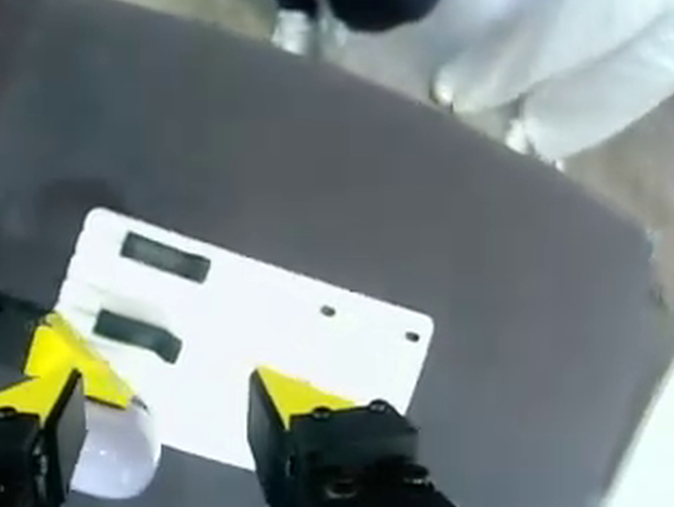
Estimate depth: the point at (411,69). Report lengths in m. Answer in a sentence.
The range from the camera to the point at (411,69) is 1.162 m.

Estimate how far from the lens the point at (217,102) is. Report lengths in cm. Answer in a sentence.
Looking through the camera, the point at (217,102) is about 34.1 cm away.

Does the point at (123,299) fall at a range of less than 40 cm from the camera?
yes

